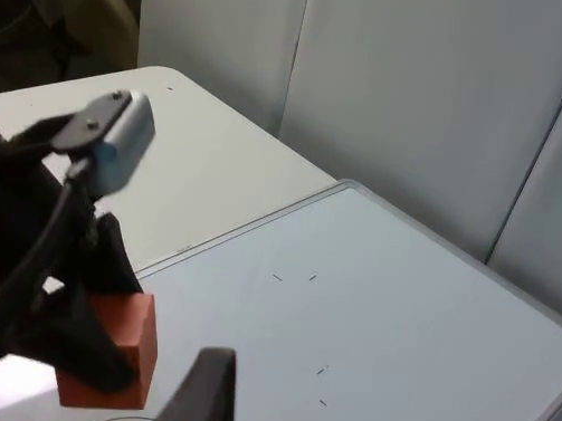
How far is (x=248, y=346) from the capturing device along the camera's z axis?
0.662m

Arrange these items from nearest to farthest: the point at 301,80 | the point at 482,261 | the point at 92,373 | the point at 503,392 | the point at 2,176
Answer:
the point at 2,176
the point at 92,373
the point at 503,392
the point at 482,261
the point at 301,80

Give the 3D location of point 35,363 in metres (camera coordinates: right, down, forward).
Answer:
(-0.217, 0.136, 0.600)

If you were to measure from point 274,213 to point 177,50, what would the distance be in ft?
1.624

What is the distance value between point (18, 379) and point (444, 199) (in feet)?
1.822

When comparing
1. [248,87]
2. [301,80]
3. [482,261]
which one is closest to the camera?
[482,261]

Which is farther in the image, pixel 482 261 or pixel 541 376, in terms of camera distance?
pixel 482 261

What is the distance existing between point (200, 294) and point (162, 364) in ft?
0.343

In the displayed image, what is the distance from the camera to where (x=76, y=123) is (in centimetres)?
36.5

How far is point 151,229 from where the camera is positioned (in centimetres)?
79.1

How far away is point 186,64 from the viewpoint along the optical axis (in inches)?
47.59

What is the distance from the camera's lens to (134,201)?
828 millimetres

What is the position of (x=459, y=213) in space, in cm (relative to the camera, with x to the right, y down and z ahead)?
(22.7, 0.4, 87.5)

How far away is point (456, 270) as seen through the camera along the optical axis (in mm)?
827

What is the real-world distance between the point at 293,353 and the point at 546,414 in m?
0.249

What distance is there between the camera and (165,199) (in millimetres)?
845

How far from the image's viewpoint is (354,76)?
0.938 meters

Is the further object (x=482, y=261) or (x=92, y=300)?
(x=482, y=261)

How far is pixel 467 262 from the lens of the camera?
84.5 cm

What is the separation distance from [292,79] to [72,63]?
183.4cm

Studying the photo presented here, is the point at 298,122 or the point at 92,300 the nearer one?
the point at 92,300

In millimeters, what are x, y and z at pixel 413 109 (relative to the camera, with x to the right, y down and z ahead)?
(170, -129, 880)

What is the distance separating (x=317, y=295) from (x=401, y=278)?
11.3 cm
